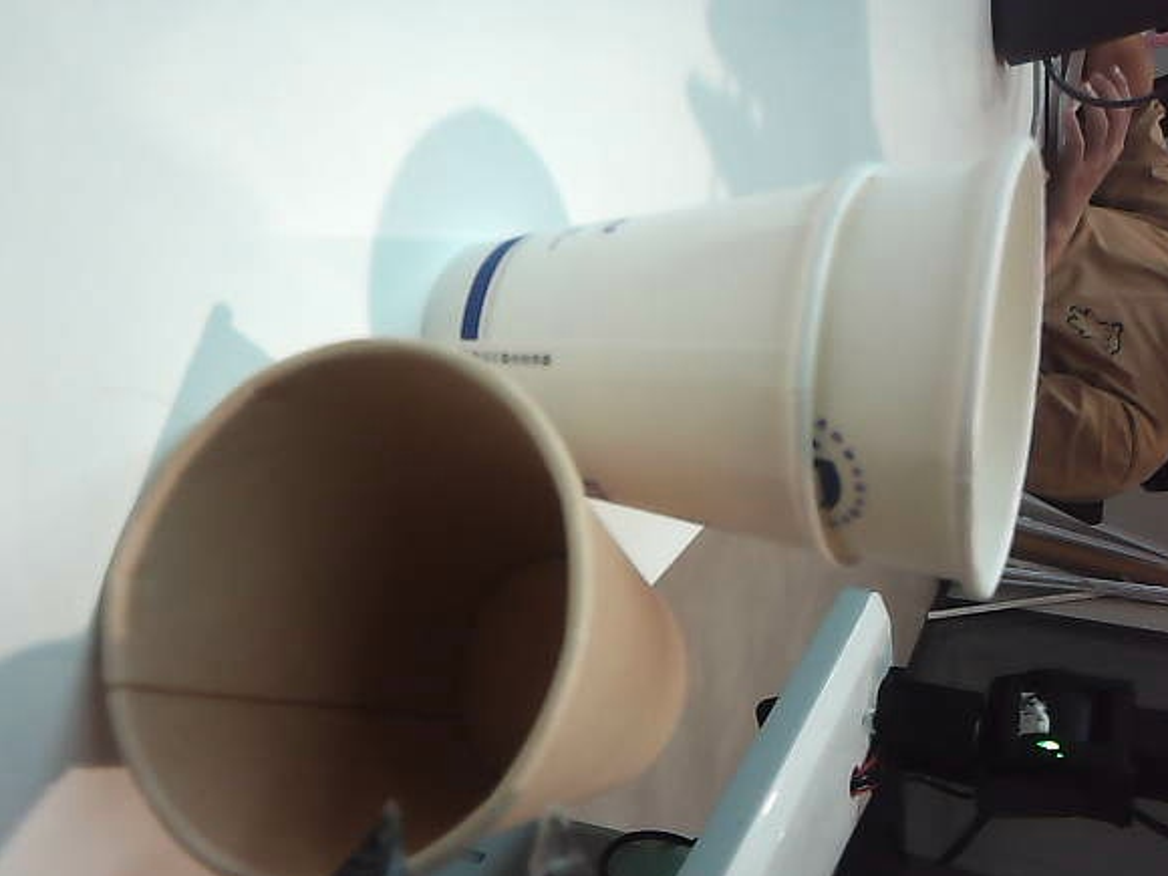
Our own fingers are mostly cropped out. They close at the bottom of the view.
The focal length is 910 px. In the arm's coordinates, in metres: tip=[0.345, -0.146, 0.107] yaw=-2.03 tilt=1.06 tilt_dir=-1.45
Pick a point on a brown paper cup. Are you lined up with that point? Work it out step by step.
Brown paper cup: pixel (375, 603)
Where the gripper would land if lowered vertically: (136, 744)
Offset right in the image: about 0.055 m
Offset up in the image: about 0.014 m
Image right, in the arm's axes = (cos(yaw), sin(yaw)) = (cos(-2.03), sin(-2.03)) = (-0.443, -0.896)
Image up, in the arm's axes = (-sin(yaw), cos(yaw)) = (0.896, -0.443)
Move = offset right * image right + offset up * image up = 0.055 * (-0.443, -0.896) + 0.014 * (0.896, -0.443) = (-0.012, -0.055) m
Target = tip + move = (0.345, -0.146) + (-0.012, -0.055) = (0.333, -0.201) m
Distance to move = sqrt((-0.012)^2 + (-0.055)^2) = 0.056 m
Lined up (within 0.02 m)? 0.056 >= 0.02, so no
